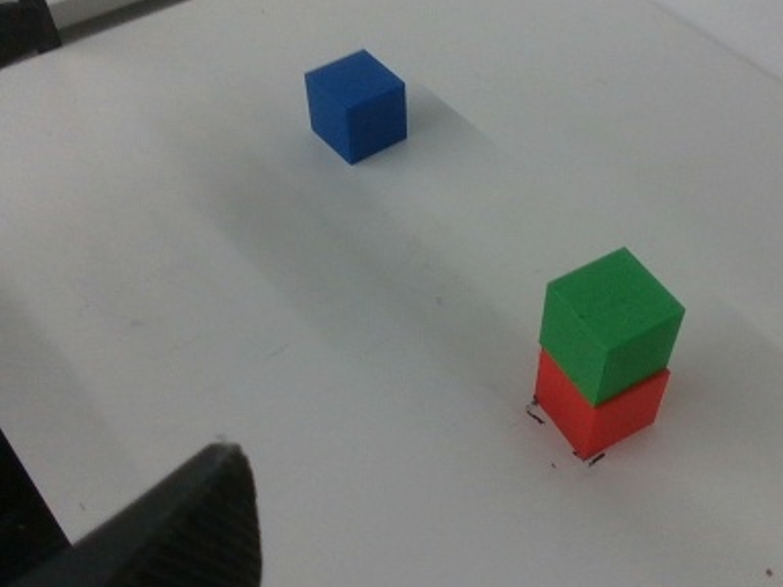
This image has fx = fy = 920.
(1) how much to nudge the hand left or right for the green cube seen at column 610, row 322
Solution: Best guess: 5.1 centimetres right.
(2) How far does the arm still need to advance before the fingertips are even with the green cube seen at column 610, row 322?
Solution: About 30.6 centimetres, forward only.
